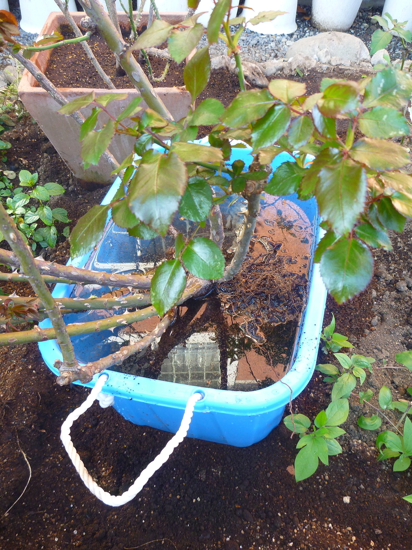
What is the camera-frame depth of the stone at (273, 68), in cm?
152.2
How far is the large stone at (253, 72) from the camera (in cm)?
140.0
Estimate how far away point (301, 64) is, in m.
1.414
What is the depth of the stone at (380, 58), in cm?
187.0
